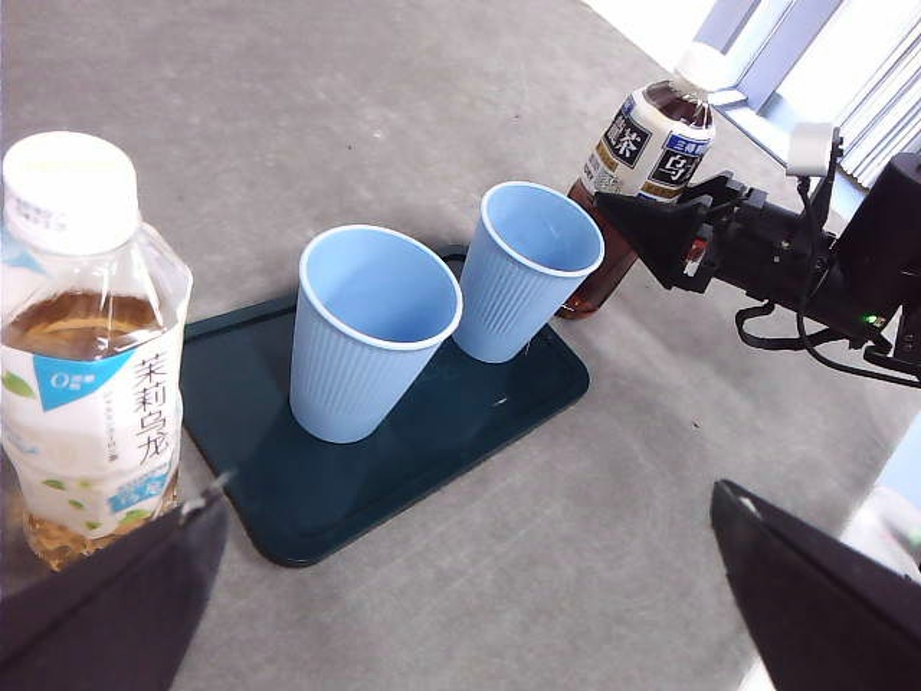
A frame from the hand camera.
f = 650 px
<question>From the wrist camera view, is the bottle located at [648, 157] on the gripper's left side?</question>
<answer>No.</answer>
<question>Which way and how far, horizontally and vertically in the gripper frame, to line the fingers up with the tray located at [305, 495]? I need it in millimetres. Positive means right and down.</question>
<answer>(-90, 128)</answer>
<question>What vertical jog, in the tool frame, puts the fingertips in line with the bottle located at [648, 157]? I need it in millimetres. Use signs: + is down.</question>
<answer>-38</answer>
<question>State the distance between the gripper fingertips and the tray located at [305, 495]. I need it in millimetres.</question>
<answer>251</answer>
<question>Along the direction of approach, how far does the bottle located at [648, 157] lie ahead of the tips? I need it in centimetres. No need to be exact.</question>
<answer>33</answer>
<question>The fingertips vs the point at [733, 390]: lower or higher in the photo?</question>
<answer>Lower.</answer>
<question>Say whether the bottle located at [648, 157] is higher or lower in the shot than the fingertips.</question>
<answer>Higher.</answer>
